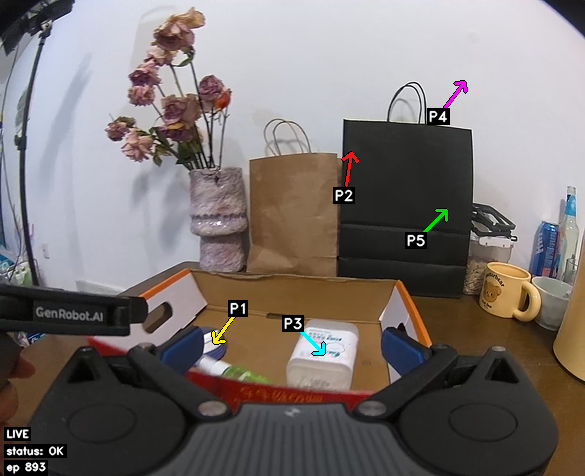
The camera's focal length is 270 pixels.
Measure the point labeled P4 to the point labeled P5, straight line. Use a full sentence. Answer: Between the point labeled P4 and the point labeled P5, the distance is 0.350 m.
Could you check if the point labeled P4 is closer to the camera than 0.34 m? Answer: No.
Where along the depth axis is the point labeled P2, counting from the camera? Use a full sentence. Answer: From the viewpoint of this photo, the point labeled P2 is 0.475 m away.
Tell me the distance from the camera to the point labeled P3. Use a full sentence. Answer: From the look of it, the point labeled P3 is 0.261 m from the camera.
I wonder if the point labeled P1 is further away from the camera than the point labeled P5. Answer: No.
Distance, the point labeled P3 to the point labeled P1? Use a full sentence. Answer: Measured point to point, the point labeled P3 and the point labeled P1 are 0.138 m apart.
